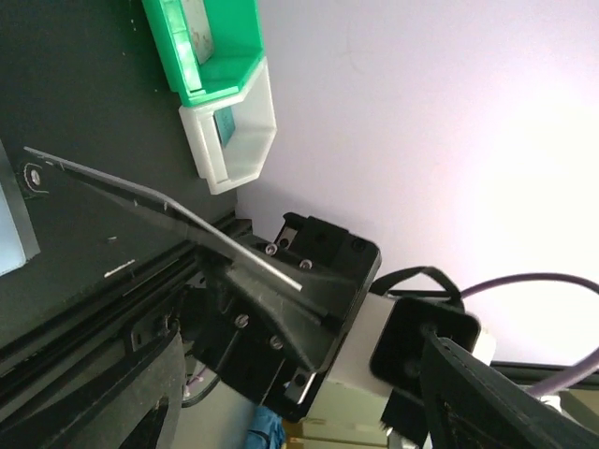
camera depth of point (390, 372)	167 millimeters
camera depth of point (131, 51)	349 millimeters
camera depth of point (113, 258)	331 millimeters
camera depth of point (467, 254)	683 millimeters
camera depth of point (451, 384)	74 millimeters
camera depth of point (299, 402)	181 millimeters
